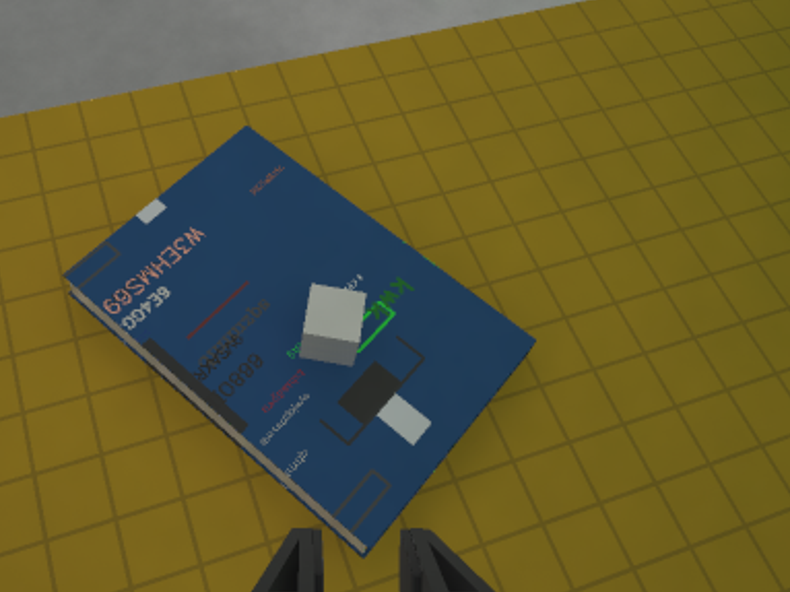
sideways move needed to align with the book, in cm?
Answer: left 4.0
sideways move needed to align with the point at (479, 244), in cm?
Answer: right 9.5
How far to go forward till I'm level with the book, in cm?
Answer: 31.7
Robot self-check: advance 20 cm in gripper direction; still short of the block?
Answer: Yes.
how much further forward from fingertips to the point at (479, 244)
Use cm.
Answer: 38.1
How much higher or lower than the tool line is the point at (479, 244), as seen by the wrist camera, in cm?
Answer: up 1.8
Does the ray from the fingers go within 4 cm of the block?
Answer: Yes.
